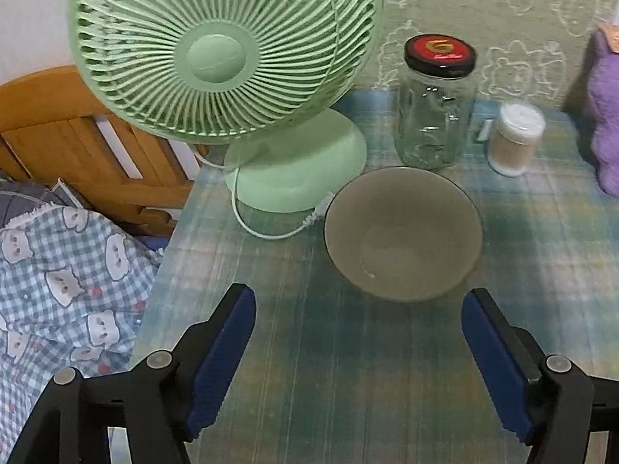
1. With fake shallow focus locked on the nearest part of the scene, which of the green fan at 223,25 or the black lid at 440,57 would look crisper?
the green fan
2. To give the green fan at 223,25 more sideways clearance from the black lid at 440,57, which way should the green fan at 223,25 be slid in the image, left or right?
left
3. After exchanging the two side halves of this picture, would the right half contain the black lid at 440,57?
no
4. Would someone who claims the cotton-swab tub at 516,140 lies right of the image centre be mistaken?
no
